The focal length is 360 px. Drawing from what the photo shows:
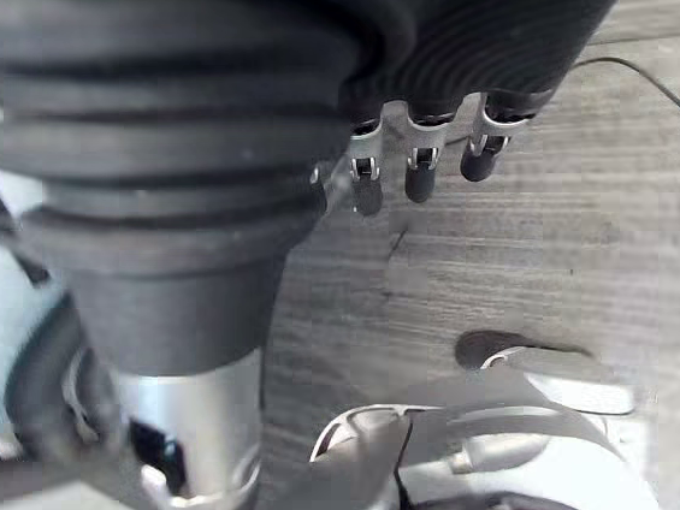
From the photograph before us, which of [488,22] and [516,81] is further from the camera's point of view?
[516,81]

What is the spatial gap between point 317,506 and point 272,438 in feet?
2.146

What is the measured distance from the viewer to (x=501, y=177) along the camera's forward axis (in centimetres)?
59.3

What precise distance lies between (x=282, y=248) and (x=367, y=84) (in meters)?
0.038

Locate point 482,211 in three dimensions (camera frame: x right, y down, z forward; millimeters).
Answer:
(234, -71, 597)

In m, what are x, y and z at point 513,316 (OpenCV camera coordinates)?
(0.267, 0.096, 0.555)

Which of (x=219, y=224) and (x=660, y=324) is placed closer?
(x=219, y=224)

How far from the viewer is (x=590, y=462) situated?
7.4 cm

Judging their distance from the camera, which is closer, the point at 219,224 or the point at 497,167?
the point at 219,224

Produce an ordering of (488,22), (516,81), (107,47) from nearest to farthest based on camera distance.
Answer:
(107,47) < (488,22) < (516,81)

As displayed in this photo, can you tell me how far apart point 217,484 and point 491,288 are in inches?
22.24

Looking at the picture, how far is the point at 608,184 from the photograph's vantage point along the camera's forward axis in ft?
1.753

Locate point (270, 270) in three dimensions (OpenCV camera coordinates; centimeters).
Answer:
(-1.2, 0.3, 6.4)

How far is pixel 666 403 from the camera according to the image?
1.558ft

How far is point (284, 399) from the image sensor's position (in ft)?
2.242

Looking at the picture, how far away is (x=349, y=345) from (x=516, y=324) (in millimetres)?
278

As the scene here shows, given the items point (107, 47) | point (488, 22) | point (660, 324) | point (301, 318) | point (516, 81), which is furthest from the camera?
point (301, 318)

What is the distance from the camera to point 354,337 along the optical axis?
64.9cm

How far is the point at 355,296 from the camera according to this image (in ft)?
2.169

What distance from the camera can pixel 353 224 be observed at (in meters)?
0.685

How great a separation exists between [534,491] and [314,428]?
0.646 m

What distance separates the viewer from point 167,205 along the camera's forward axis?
0.165ft

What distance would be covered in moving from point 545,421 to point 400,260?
22.14 inches
